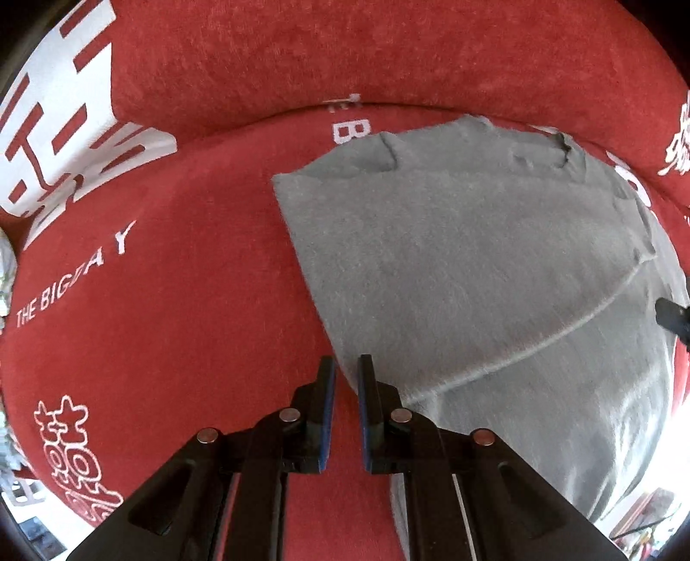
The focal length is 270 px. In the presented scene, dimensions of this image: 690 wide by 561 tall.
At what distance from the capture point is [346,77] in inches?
6.93

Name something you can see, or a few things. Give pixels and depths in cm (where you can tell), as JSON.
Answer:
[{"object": "small grey garment", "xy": [474, 268], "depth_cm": 15.6}, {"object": "red cover", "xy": [151, 302], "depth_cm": 17.9}, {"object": "red backrest", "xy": [388, 52]}]

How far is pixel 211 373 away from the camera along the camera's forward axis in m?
0.169

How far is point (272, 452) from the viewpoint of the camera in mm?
63

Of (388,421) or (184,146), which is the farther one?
(184,146)

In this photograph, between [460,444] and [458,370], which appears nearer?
[460,444]

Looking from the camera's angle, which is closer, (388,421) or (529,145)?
(388,421)

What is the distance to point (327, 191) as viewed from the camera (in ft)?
0.566

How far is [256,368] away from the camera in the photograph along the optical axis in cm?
16.9

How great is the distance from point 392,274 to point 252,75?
0.200 metres

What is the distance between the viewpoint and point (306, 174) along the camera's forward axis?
18.4 centimetres

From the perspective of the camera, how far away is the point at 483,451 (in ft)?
0.195

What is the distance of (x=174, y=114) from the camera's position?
170 millimetres

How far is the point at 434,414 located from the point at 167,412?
0.647 ft

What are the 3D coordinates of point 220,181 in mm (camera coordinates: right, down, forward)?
(-110, -99, 202)

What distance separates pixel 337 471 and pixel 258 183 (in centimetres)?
22.8

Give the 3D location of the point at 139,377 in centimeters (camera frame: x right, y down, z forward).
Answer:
(-17.4, 7.1, 16.7)
